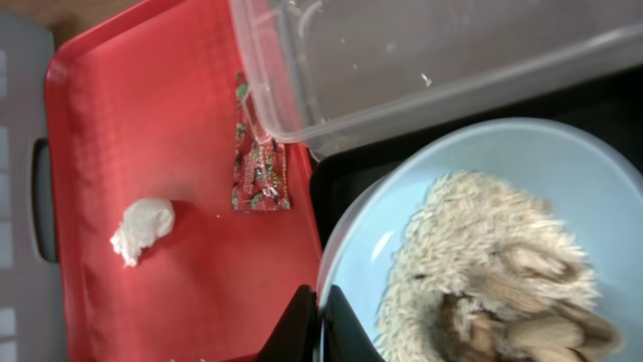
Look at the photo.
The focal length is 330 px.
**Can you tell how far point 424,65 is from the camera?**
28.0 centimetres.

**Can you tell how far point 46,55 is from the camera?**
40.6 centimetres.

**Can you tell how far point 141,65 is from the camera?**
37.3 centimetres.

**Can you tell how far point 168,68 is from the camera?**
36.1 centimetres.

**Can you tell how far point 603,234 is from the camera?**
11.4 centimetres.

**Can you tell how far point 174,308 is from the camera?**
31.9 centimetres.

